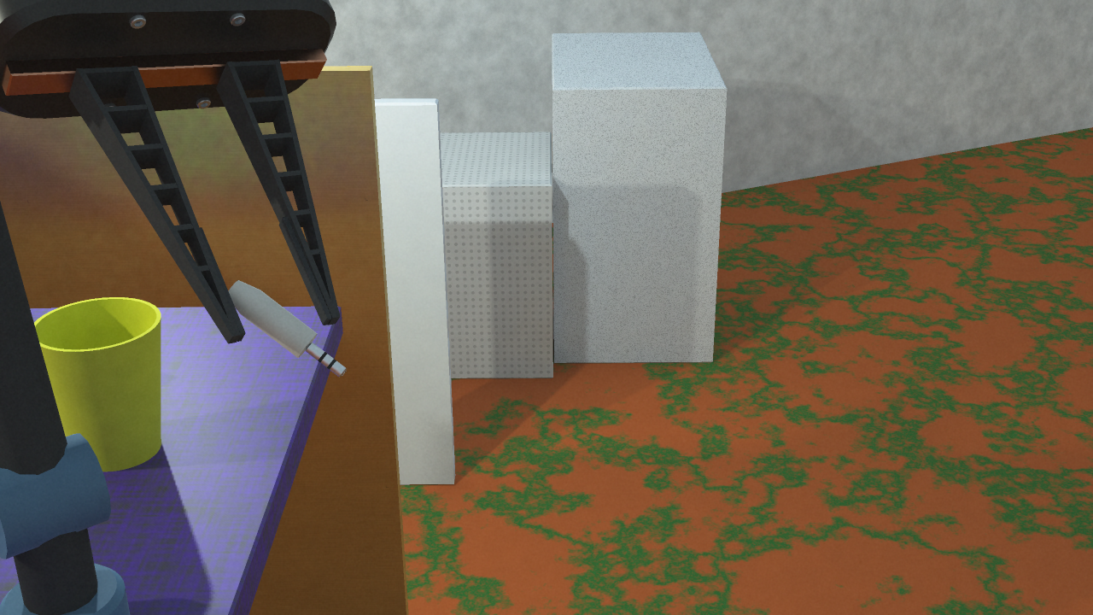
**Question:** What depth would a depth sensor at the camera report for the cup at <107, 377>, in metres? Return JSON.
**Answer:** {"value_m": 0.88}

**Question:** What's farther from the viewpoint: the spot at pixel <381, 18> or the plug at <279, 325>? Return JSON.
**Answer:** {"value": "spot at pixel <381, 18>"}

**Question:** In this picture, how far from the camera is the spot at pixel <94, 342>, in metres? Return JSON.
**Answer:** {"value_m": 0.95}

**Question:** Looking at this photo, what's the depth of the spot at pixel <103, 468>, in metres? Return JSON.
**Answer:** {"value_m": 0.92}

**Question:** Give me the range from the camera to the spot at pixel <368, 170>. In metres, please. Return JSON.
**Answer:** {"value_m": 1.35}

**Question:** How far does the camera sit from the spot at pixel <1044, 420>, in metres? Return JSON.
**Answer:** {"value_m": 2.81}

